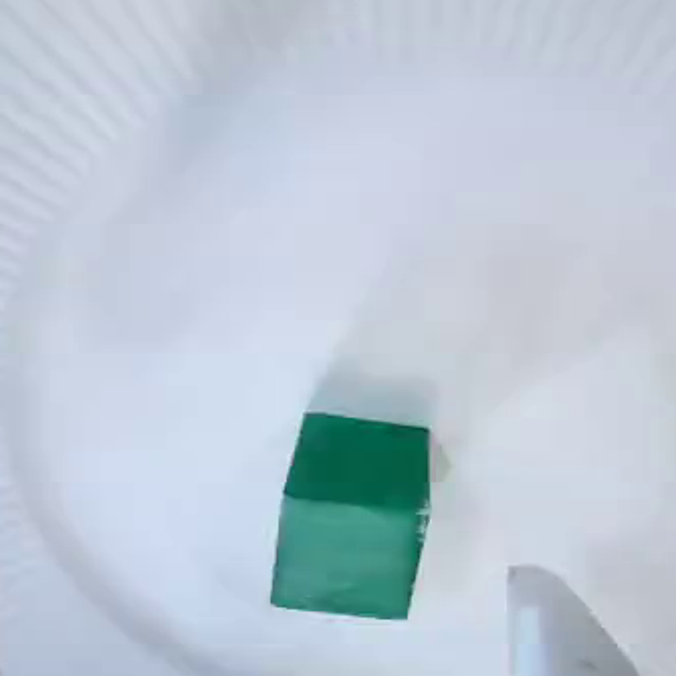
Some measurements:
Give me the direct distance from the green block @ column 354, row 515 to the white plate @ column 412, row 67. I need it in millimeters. 67
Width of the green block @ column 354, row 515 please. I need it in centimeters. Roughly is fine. 2
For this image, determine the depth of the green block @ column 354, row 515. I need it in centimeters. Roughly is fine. 11
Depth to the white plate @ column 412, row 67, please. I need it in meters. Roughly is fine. 0.10
